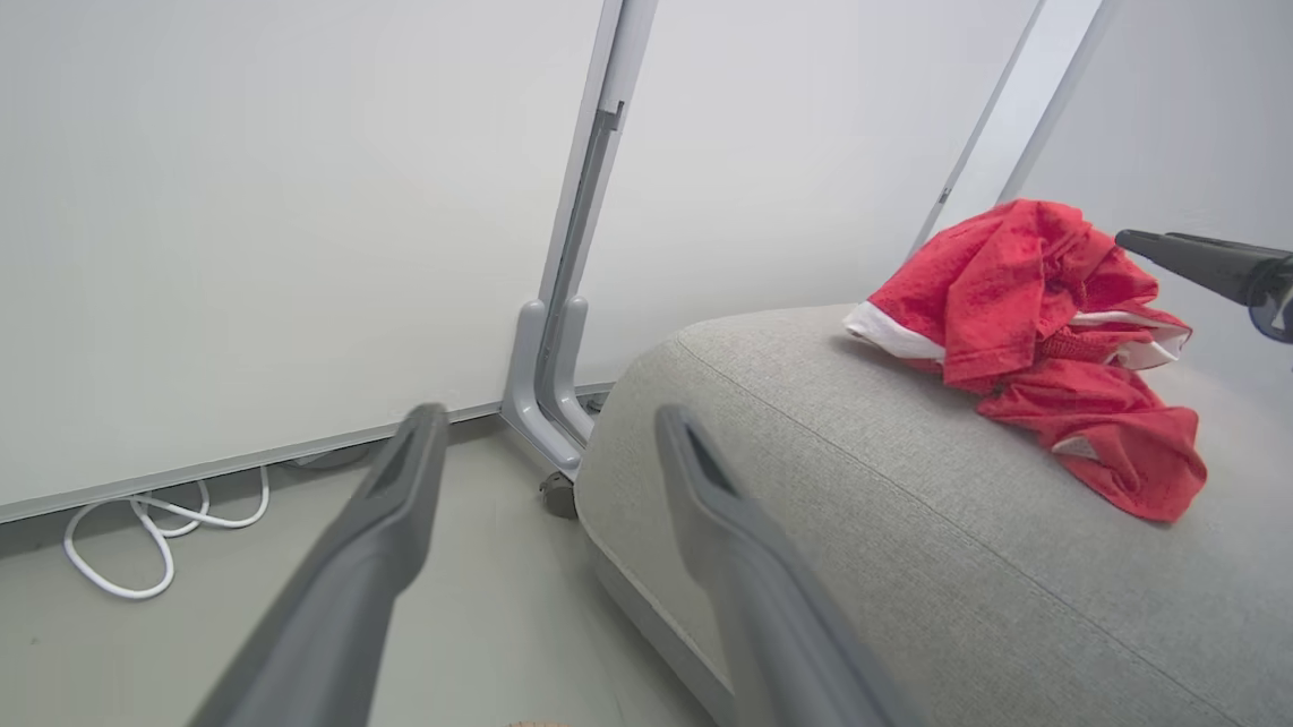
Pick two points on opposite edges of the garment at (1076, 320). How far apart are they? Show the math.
Actual span ≈ 14.4 cm
Opposite edges: (1010, 422), (1122, 251)
Apparent span = √((1122 − 1010)² + (422 − 251)²) = 204 px
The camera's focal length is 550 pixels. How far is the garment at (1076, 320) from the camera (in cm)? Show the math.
Depth = focal length × actual span / apparent span = 550 × 14.4 / 204 = 38.8 cm
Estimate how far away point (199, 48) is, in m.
0.414
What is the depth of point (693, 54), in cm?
69.8
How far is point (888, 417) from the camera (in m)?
0.407
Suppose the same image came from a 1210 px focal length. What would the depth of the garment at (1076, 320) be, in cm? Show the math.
Depth = focal length × actual span / apparent span = 1210 × 14.4 / 204 = 85.4 cm
